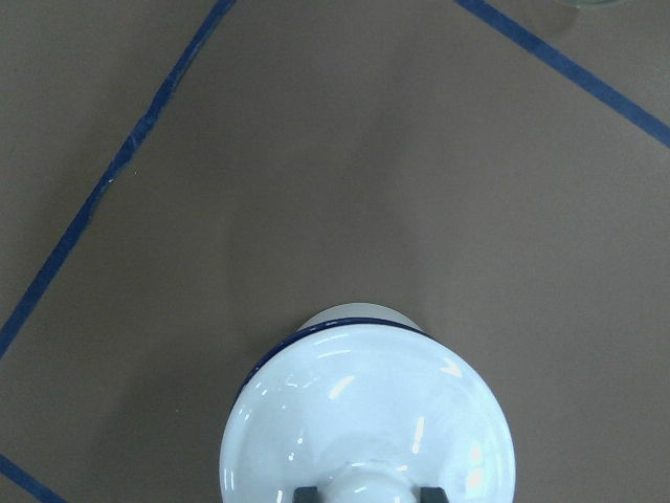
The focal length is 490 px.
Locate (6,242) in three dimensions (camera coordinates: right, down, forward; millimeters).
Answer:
(-203, -7, 300)

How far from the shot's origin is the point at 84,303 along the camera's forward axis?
0.30 meters

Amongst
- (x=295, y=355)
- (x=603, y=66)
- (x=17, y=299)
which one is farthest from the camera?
(x=17, y=299)

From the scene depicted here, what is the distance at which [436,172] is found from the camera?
0.937ft

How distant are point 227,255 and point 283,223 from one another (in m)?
0.04

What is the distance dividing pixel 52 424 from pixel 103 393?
0.04m

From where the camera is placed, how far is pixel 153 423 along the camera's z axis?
0.30m

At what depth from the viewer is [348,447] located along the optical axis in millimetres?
163

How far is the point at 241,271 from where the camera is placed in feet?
0.96

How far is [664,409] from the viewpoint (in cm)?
28.3

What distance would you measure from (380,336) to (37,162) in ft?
0.82

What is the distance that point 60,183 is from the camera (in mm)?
297

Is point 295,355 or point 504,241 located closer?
point 295,355

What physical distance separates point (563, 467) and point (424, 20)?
27.5cm

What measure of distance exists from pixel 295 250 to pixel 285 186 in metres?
0.04

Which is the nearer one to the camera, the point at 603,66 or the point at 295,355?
the point at 295,355

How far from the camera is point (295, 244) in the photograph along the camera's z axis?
0.29 m

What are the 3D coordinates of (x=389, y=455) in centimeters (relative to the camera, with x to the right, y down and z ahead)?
(1.8, 6.7, 16.3)

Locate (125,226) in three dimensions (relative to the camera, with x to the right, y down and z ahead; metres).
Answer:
(-0.127, -0.017, 0.295)

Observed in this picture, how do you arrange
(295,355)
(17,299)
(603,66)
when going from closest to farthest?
(295,355), (603,66), (17,299)

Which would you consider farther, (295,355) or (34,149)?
(34,149)

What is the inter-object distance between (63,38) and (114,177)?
3.56 inches

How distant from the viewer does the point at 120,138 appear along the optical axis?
11.58 inches
